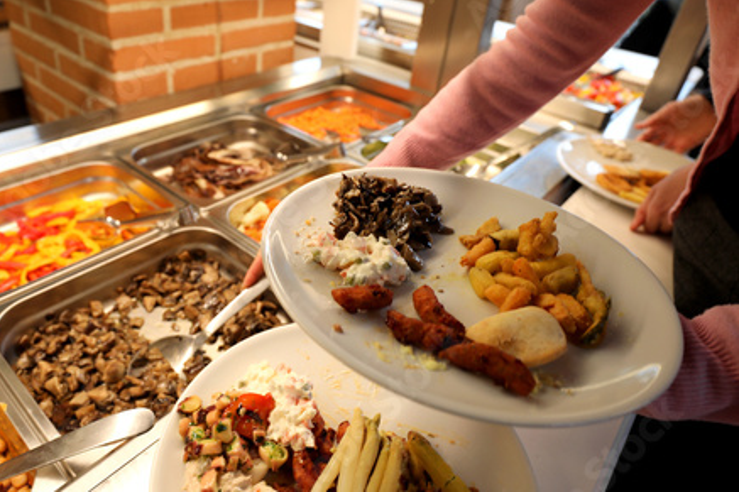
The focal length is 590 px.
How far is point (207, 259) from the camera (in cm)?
74.1
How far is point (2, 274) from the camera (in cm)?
70.1
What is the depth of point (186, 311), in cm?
67.3
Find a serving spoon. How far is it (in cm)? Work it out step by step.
Position in the image: (197, 340)
Edge pixels: (129, 371), (268, 283)
Apparent span = √((268 − 129)² + (371 − 283)²) = 165 px
Actual span ≈ 16.9 cm
Distance = focal length × actual span / apparent span = 590 × 16.9 / 165 = 60.4 cm
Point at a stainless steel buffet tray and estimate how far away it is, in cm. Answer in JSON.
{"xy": [26, 202], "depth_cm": 78.9}
